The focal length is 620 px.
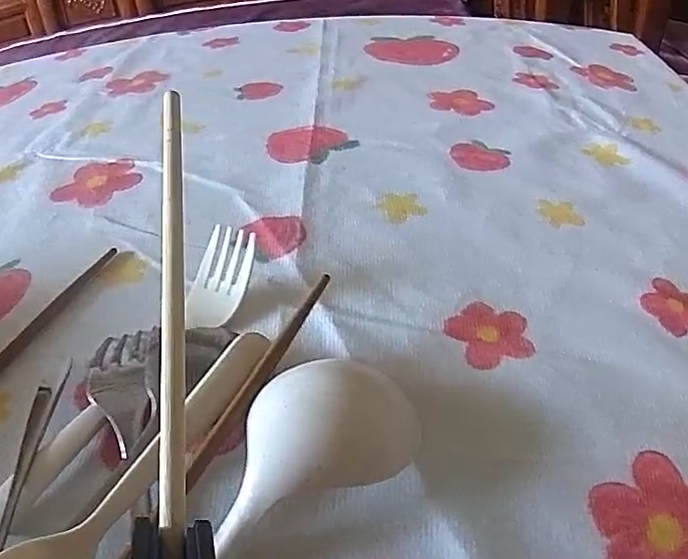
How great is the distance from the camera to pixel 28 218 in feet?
1.048

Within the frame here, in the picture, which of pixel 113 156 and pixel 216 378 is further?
pixel 113 156

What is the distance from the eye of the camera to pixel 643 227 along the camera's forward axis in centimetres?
29.2

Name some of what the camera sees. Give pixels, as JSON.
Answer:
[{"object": "pale cream chopstick", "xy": [170, 314]}]

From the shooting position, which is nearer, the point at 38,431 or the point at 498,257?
the point at 38,431

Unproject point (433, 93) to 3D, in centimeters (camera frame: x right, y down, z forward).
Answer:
(6.8, -12.9, 41.9)

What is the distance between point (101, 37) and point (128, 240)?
926mm

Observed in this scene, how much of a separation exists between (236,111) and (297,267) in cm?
18.4

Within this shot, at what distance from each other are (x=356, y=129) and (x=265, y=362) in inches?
8.30

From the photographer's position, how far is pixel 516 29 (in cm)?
55.1

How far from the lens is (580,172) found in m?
0.333

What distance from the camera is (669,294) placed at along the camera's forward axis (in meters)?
0.253

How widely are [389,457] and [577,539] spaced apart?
6.5 centimetres

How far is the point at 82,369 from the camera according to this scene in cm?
22.4

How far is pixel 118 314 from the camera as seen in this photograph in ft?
0.818

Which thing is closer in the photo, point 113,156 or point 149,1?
point 113,156

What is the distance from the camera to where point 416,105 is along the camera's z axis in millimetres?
401

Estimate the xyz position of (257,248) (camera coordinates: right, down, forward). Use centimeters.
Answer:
(-3.9, -1.4, 28.0)
